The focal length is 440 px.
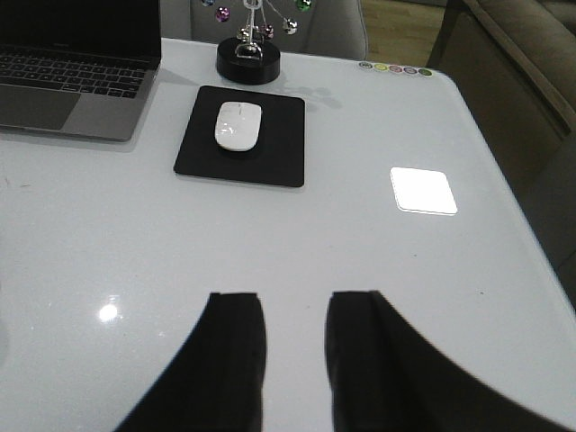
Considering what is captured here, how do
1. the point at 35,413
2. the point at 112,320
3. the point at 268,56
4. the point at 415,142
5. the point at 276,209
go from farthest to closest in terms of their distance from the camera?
the point at 268,56 → the point at 415,142 → the point at 276,209 → the point at 112,320 → the point at 35,413

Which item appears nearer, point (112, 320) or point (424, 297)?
point (112, 320)

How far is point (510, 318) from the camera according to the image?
0.460m

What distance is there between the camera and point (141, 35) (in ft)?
2.257

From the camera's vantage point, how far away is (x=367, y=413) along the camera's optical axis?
0.247ft

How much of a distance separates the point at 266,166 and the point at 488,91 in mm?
1009

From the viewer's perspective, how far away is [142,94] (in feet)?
2.093

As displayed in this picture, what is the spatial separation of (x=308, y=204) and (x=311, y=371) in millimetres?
207

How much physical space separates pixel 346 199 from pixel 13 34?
57.0 cm

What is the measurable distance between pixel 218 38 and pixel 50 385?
758mm

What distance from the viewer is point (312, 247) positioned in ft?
1.610

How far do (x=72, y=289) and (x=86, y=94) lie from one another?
1.033ft

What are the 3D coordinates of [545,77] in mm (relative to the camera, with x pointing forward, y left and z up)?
(1103, -643, 315)

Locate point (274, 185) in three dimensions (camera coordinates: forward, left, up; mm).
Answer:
(553, 13, 25)

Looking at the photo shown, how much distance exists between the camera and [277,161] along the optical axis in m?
0.583

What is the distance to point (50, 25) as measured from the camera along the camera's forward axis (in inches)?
26.66

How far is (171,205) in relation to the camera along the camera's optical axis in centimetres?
50.7

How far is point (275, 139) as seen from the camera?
61.7cm

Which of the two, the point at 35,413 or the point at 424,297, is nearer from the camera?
the point at 35,413

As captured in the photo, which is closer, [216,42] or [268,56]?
[268,56]

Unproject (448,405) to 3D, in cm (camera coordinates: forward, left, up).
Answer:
(6.6, -2.4, -3.0)

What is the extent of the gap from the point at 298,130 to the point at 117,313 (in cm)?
35.6

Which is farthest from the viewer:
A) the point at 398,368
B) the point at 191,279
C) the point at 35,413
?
the point at 191,279
